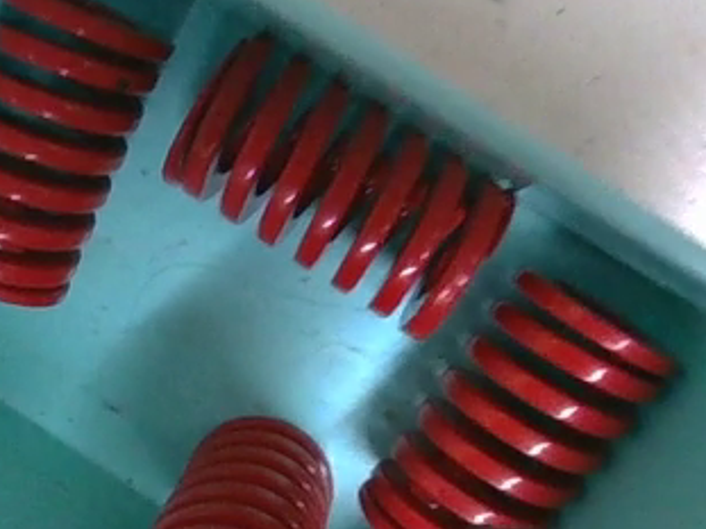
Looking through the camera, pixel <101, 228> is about 16.6 cm away.
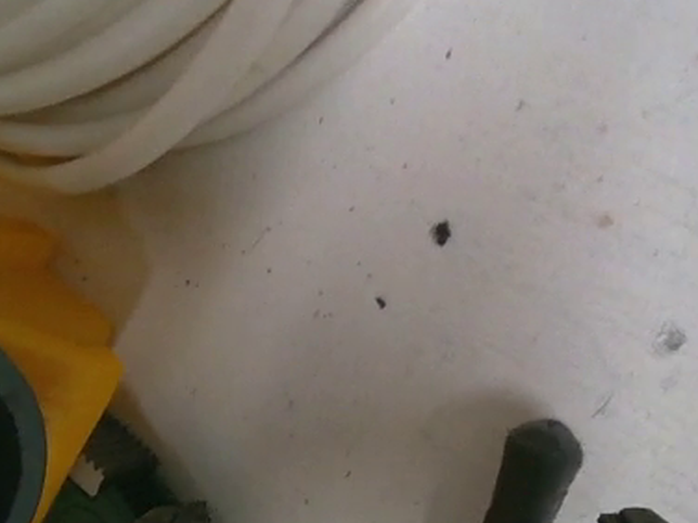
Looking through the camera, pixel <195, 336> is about 17.9 cm away.
